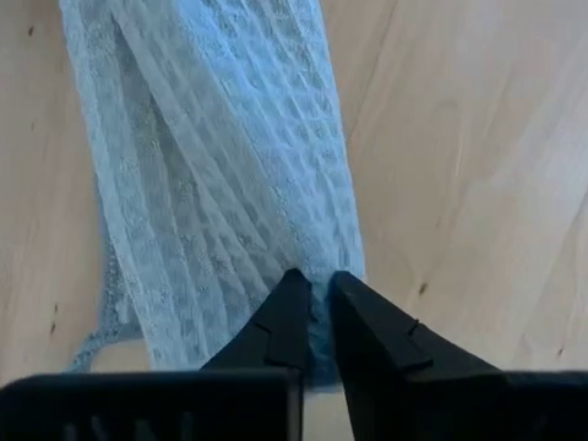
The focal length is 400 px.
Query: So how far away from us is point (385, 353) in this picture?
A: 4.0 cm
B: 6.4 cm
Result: B
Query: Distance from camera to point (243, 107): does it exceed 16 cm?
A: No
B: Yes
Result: A
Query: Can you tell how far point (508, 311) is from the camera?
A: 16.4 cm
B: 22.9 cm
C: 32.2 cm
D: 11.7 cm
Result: A
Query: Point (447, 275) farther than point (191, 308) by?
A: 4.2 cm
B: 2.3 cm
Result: A
